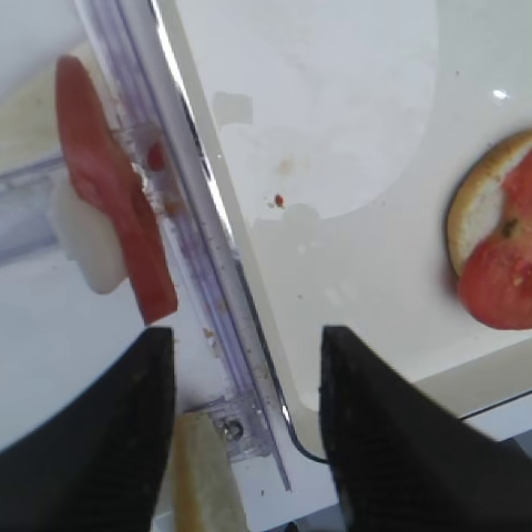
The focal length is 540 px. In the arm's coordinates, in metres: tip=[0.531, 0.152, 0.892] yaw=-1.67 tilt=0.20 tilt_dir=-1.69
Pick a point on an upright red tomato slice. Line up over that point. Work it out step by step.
Upright red tomato slice: pixel (143, 246)
Spot straight below the gripper: (191, 208)
Offset right in the picture ≈ -0.021 m
Offset up in the picture ≈ 0.008 m (measured in the arm's xy plane; from this camera angle, the point appears below the landing spot)
Picture right, in the arm's axes = (cos(yaw), sin(yaw)) = (cos(-1.67), sin(-1.67)) = (-0.099, -0.995)
Picture up, in the arm's axes = (-sin(yaw), cos(yaw)) = (0.995, -0.099)
Move = offset right · picture right + offset up · picture up = -0.021 · (-0.099, -0.995) + 0.008 · (0.995, -0.099) = (0.010, 0.020) m
Target = tip + move = (0.531, 0.152) + (0.010, 0.020) = (0.541, 0.172) m
Length of the move = √(0.010² + 0.020²) = 0.022 m
Already lined up (within 0.02 m)? 0.022 ≥ 0.02, so no
